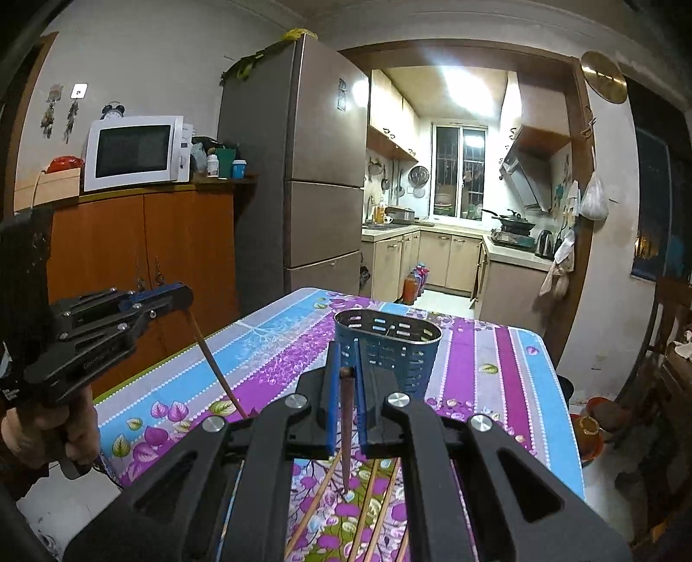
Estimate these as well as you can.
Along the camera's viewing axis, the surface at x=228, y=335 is 22.6 in out.
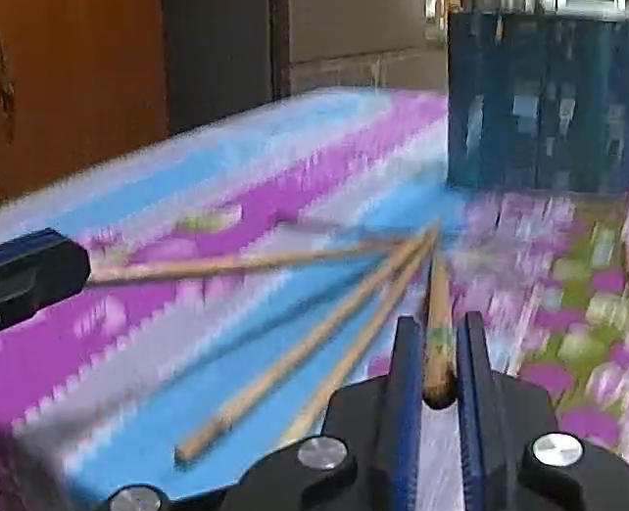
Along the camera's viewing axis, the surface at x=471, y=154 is 17.0 in out.
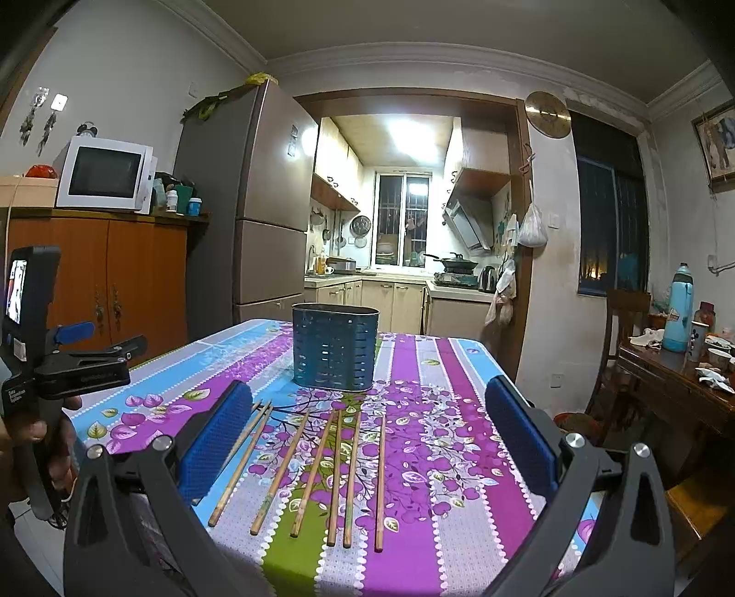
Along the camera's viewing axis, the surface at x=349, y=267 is 132.8 in out.
